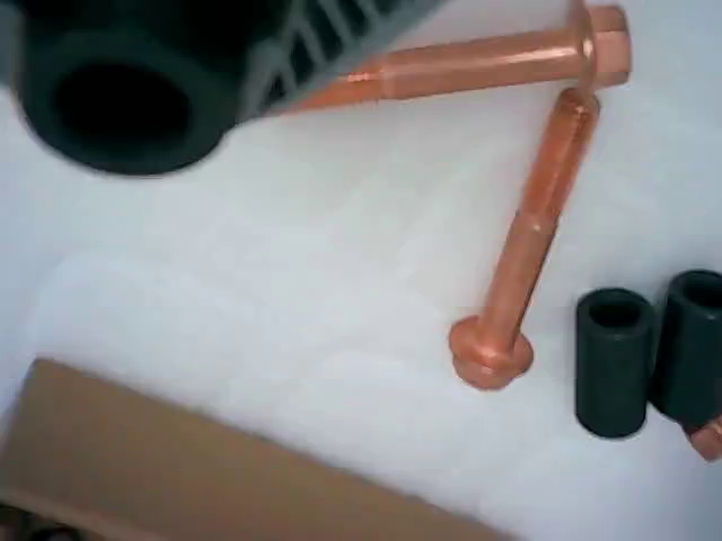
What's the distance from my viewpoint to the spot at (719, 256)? About 140 mm
